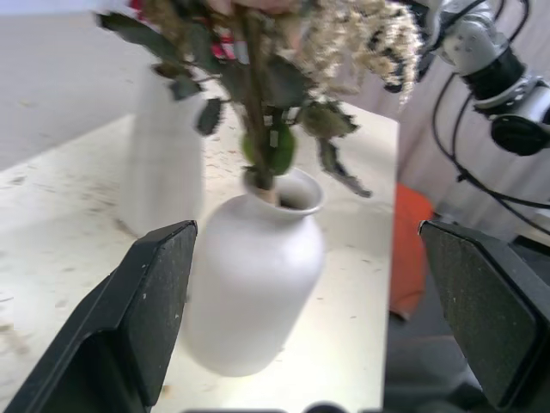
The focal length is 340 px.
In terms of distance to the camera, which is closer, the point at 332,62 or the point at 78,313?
the point at 78,313

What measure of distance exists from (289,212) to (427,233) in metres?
0.072

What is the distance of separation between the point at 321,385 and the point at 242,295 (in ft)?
0.368

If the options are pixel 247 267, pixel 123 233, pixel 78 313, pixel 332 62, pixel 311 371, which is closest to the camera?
pixel 78 313

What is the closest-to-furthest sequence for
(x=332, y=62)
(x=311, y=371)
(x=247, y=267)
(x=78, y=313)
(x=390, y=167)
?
(x=78, y=313), (x=332, y=62), (x=247, y=267), (x=311, y=371), (x=390, y=167)

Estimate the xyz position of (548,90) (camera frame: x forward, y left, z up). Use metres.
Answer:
(0.382, -0.314, 0.136)

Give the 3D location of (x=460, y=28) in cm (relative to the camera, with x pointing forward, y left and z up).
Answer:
(35.4, -19.7, 19.2)

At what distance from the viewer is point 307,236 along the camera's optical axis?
0.180 meters

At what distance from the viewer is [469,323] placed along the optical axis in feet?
0.258

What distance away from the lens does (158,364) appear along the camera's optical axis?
7.2 centimetres

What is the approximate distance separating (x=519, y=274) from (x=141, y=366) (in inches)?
3.03

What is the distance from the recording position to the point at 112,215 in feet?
1.025

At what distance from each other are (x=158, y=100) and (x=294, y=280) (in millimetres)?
153

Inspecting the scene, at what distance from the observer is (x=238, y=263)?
171 millimetres

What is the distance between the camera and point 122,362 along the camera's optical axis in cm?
6.2

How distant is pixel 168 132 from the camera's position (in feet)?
0.807

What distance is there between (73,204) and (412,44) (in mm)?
306

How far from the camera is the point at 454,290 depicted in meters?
0.086

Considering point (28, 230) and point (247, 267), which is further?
point (28, 230)

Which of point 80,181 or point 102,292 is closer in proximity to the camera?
point 102,292

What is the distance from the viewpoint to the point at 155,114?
23.5 centimetres

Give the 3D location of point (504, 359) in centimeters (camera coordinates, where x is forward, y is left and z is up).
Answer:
(6.7, -4.6, -3.0)

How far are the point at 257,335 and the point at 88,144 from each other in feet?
1.052
